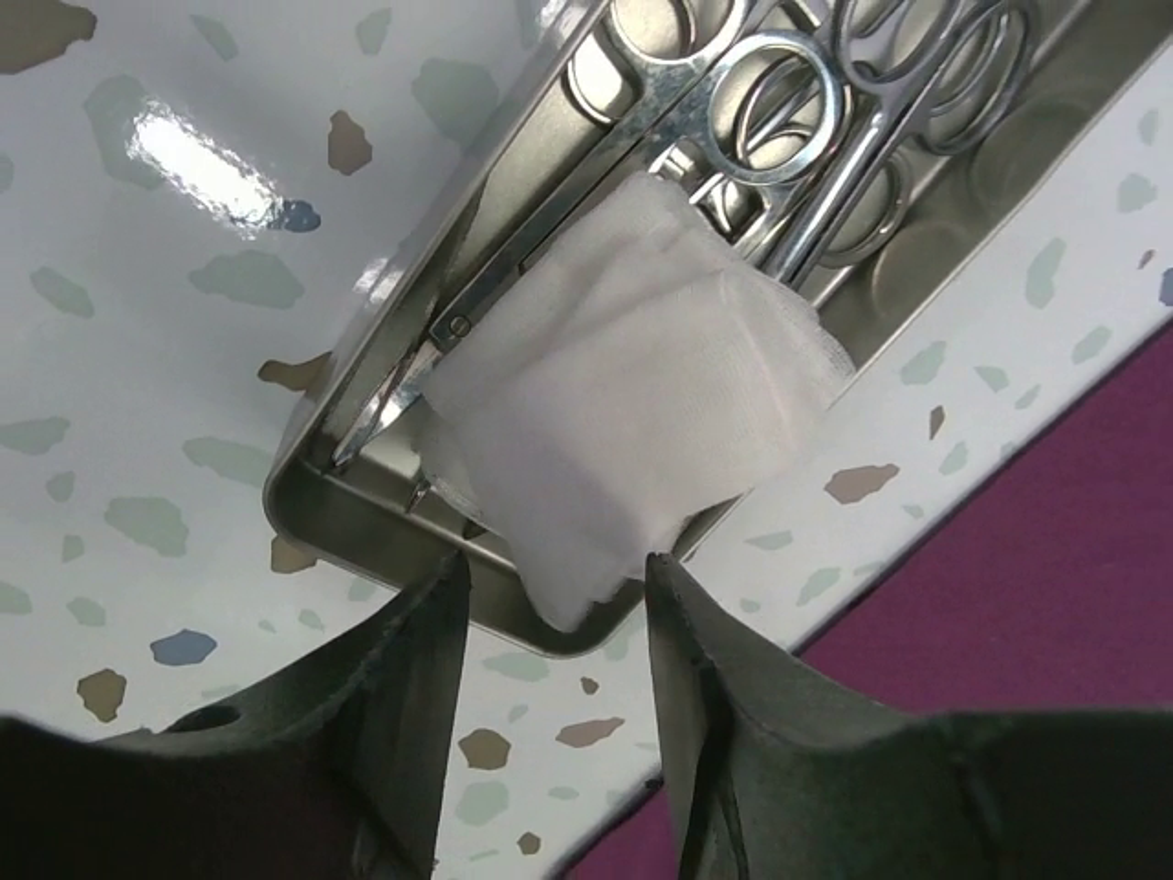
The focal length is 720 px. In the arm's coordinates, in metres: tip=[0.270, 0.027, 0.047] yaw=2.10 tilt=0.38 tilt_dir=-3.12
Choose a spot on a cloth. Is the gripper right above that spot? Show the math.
Cloth: at (646, 376)
Spot straight below the gripper: (558, 563)
Offset right in the picture ~ 0.021 m
Offset up in the picture ~ 0.034 m
Picture right, in the arm's axes = (cos(yaw), sin(yaw)) = (cos(2.10), sin(2.10)) = (-0.505, 0.863)
Picture up, in the arm's axes = (-sin(yaw), cos(yaw)) = (-0.863, -0.505)
Move = offset right * picture right + offset up * picture up = 0.021 * (-0.505, 0.863) + 0.034 * (-0.863, -0.505) = (-0.040, 0.001) m
New position = tip + move = (0.270, 0.027) + (-0.040, 0.001) = (0.230, 0.028) m
Length of the move = sqrt((-0.040)**2 + 0.001**2) = 0.040 m
Lined up (within 0.02 m)? 0.040 >= 0.02, so no
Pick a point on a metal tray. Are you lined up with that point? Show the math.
Metal tray: at (349, 517)
Spot straight below the gripper: (558, 563)
Offset right in the picture ~ -0.044 m
Offset up in the picture ~ -0.001 m
Picture right, in the arm's axes = (cos(yaw), sin(yaw)) = (cos(2.10), sin(2.10)) = (-0.505, 0.863)
Picture up, in the arm's axes = (-sin(yaw), cos(yaw)) = (-0.863, -0.505)
Move = offset right * picture right + offset up * picture up = -0.044 * (-0.505, 0.863) + (-0.001) * (-0.863, -0.505) = (0.023, -0.037) m
New position = tip + move = (0.270, 0.027) + (0.023, -0.037) = (0.293, -0.010) m
Length of the move = sqrt(0.023**2 + (-0.037)**2) = 0.044 m
Lined up (within 0.02 m)? 0.044 >= 0.02, so no
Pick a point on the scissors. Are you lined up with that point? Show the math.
Scissors: at (909, 96)
Spot straight below the gripper: (558, 563)
Offset right in the picture ~ 0.076 m
Offset up in the picture ~ 0.086 m
Picture right, in the arm's axes = (cos(yaw), sin(yaw)) = (cos(2.10), sin(2.10)) = (-0.505, 0.863)
Picture up, in the arm's axes = (-sin(yaw), cos(yaw)) = (-0.863, -0.505)
Move = offset right * picture right + offset up * picture up = 0.076 * (-0.505, 0.863) + 0.086 * (-0.863, -0.505) = (-0.113, 0.022) m
New position = tip + move = (0.270, 0.027) + (-0.113, 0.022) = (0.157, 0.049) m
Length of the move = sqrt((-0.113)**2 + 0.022**2) = 0.115 m
Lined up (within 0.02 m)? 0.115 >= 0.02, so no
